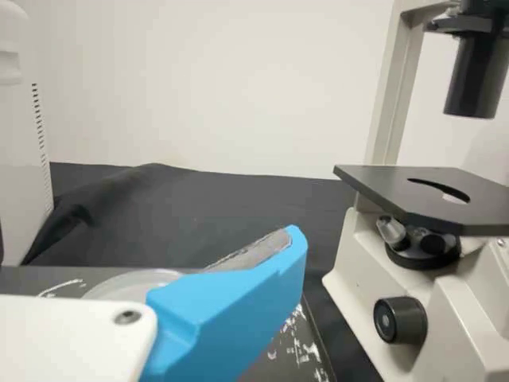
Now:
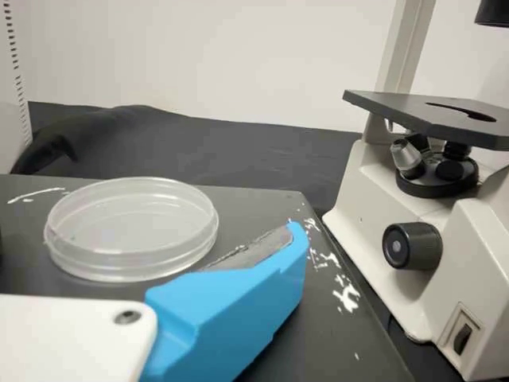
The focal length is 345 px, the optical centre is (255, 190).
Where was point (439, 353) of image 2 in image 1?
out of view
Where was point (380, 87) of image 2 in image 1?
[369, 158]
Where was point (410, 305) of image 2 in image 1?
[404, 377]
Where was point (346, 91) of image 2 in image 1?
[335, 167]
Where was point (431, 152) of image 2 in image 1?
[415, 225]
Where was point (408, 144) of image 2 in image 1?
[392, 219]
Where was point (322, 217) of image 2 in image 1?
[322, 279]
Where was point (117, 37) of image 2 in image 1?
[133, 103]
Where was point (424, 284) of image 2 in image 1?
[414, 358]
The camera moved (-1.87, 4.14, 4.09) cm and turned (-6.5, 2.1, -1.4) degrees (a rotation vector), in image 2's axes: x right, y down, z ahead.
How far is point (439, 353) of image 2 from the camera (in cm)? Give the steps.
Same point in image 1: out of view, so can't triangulate
Depth ~ 32.4 cm
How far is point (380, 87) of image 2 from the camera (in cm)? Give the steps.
Same point in image 1: (369, 158)
Lens distortion: small
Corrected for the turn = (369, 158) rotated by (6.5, -2.1, 1.4) degrees = (358, 121)
Shift in y = 121 - 87 = 34 px
Pixels from centre = 121 - 190 = -69 px
Depth = (focal length * move down - pixels from centre * move ahead) / shift = (345 * 4.14 - (-69) * 4.09) / 34 = (1428.3 - (-282.21)) / 34 = 1710.51 / 34 = 50.3 cm
